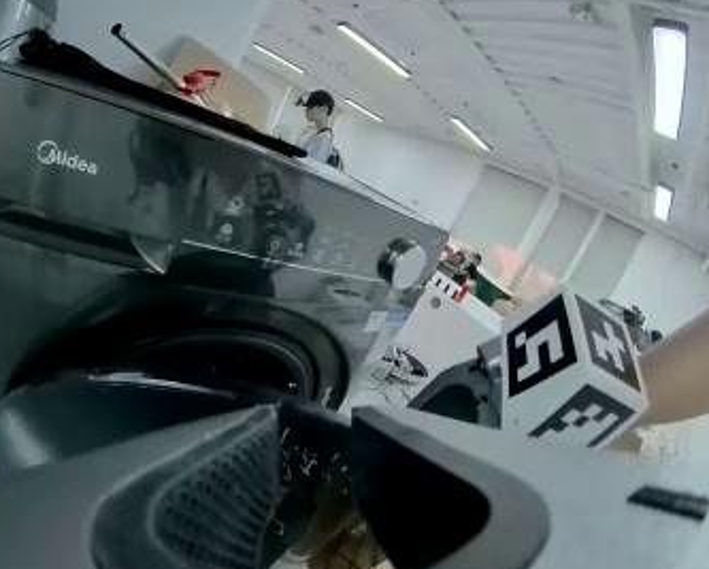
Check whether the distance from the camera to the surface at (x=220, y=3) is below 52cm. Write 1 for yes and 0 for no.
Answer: 0
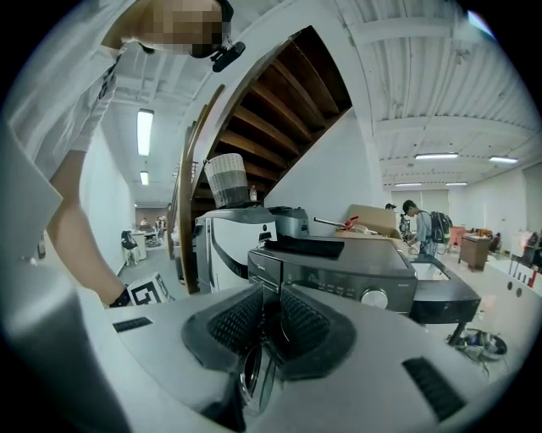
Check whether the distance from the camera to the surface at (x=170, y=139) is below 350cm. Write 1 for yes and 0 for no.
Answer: 1
